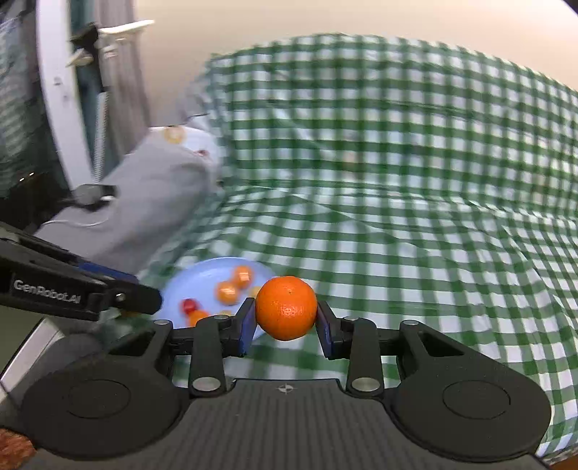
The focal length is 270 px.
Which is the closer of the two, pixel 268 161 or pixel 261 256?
pixel 261 256

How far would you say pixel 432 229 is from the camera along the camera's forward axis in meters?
0.548

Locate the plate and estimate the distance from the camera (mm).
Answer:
[202,276], 471 mm

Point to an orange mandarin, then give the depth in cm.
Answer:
(285,307), 12.7 cm

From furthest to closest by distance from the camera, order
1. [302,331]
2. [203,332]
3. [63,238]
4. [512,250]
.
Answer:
1. [512,250]
2. [63,238]
3. [302,331]
4. [203,332]

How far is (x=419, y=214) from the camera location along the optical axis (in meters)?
0.596

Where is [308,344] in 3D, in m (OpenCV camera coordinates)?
(0.029, 0.143, 0.358)

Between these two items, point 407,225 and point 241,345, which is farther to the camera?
point 407,225

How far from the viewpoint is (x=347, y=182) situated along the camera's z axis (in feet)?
2.383

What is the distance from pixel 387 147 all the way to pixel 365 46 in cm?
28.7

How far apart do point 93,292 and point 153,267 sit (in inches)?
12.11

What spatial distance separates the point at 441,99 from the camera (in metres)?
0.553

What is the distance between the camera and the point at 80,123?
0.779m

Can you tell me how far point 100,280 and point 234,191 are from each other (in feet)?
1.932

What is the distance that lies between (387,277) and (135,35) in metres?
0.973

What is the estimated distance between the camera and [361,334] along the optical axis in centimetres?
8.5

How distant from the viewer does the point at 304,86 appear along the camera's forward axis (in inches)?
25.28

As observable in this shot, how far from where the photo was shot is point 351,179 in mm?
720

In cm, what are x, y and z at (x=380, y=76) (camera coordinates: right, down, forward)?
(23.9, -42.7, 57.5)
